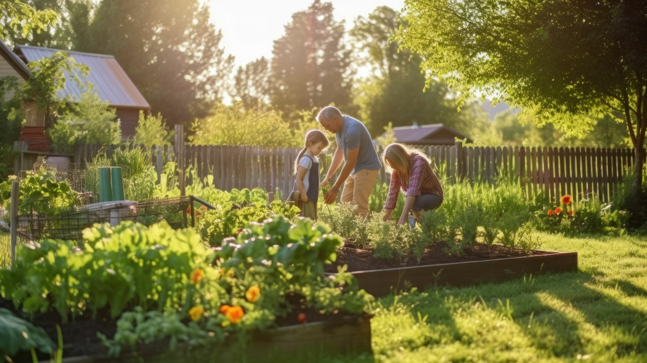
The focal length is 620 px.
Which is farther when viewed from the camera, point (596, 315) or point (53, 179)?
point (53, 179)

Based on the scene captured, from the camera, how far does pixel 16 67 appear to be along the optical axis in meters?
20.7

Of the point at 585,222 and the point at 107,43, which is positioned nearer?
the point at 585,222

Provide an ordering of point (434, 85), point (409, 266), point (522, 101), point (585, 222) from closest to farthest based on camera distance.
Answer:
point (409, 266), point (585, 222), point (522, 101), point (434, 85)

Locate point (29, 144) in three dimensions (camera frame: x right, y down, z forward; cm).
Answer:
(-782, -99, 1655)

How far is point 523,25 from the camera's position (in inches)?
451

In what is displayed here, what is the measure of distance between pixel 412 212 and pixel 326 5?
4553 cm

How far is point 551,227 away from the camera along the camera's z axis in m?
9.95

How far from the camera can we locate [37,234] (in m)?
5.03

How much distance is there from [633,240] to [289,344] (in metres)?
7.16

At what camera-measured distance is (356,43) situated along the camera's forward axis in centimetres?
4872

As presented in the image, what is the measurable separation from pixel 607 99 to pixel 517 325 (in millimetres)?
9953

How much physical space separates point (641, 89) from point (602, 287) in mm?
7392

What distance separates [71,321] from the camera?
130 inches

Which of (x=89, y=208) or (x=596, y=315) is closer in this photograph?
(x=596, y=315)

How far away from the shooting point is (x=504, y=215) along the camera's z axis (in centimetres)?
641

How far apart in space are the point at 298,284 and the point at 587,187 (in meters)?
12.3

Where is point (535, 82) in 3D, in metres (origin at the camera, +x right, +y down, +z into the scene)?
(3.78, -1.76, 11.09)

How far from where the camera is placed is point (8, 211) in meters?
6.71

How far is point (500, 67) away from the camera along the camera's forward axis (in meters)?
11.6

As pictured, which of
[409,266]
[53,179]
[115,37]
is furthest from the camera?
[115,37]

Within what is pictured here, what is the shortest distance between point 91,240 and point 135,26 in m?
37.8

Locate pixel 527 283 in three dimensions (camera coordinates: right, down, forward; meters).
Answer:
(1.69, 0.84, 5.16)
